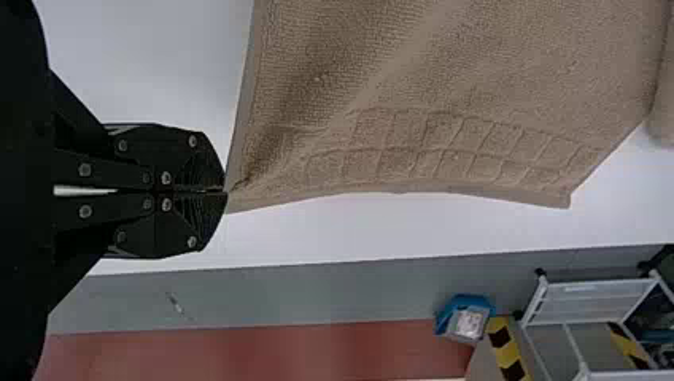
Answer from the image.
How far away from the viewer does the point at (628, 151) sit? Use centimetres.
30.1
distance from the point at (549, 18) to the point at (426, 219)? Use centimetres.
19.7
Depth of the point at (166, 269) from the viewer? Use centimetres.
38.9
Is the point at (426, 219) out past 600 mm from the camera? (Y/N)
N
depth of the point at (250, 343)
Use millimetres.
2183
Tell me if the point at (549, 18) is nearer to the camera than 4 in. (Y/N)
N
